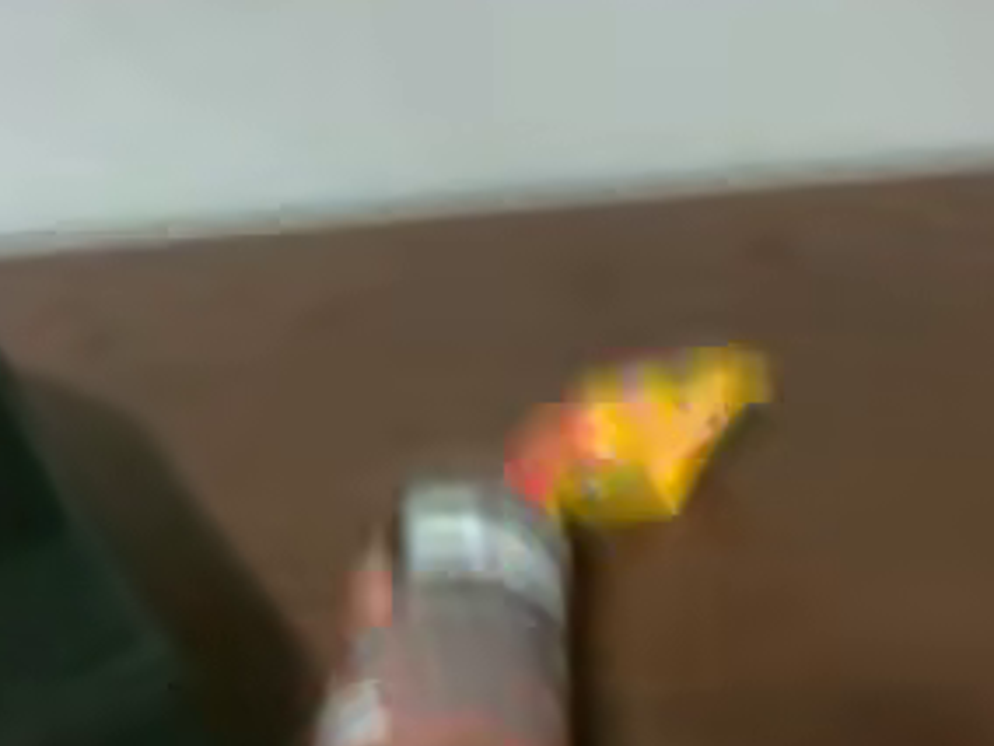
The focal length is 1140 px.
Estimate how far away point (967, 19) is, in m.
0.573
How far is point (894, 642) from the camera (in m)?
0.361
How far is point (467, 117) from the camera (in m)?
0.596
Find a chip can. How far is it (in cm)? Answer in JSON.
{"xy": [442, 737], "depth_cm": 26.3}
